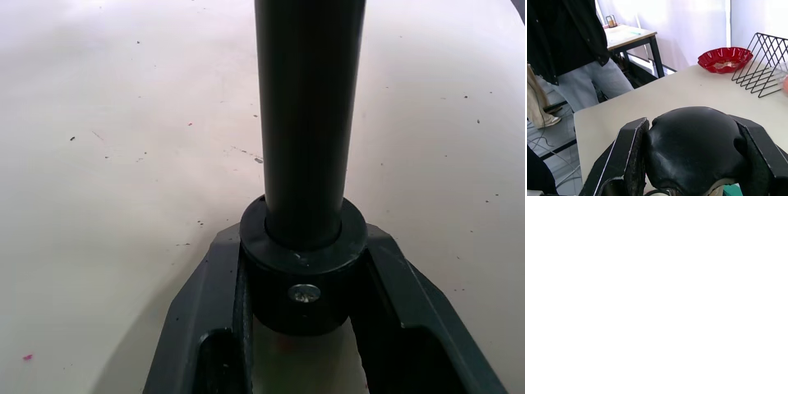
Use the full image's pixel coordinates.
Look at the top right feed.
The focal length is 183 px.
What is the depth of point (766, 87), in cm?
60.1
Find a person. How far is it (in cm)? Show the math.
Position in the image: (570, 46)
Edges: (530, 64), (605, 32)
Size in pixels = sqrt((605 - 530)^2 + (64 - 32)^2) = 82 px
Real size ≈ 39.9 cm
Distance from the camera = focal length * real size / size in pixels = 183 * 39.9 / 82 = 89.0 cm
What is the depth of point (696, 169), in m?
0.061
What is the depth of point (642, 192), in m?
0.079
